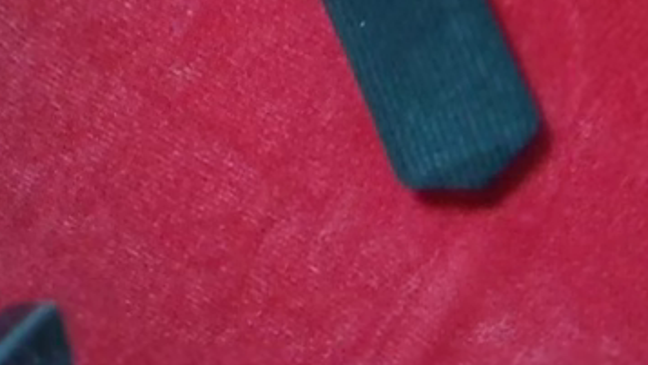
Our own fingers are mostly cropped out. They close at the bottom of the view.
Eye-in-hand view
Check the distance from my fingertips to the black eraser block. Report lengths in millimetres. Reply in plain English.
The distance separating the black eraser block from the fingertips is 270 mm.
